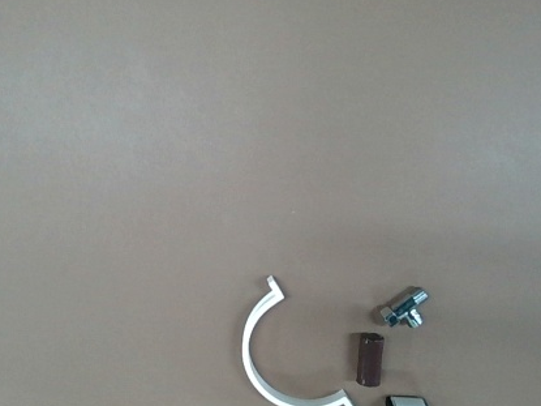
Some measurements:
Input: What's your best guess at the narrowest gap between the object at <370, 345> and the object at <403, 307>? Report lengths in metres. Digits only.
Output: 0.016
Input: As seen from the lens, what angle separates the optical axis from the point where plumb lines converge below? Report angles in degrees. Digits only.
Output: 4
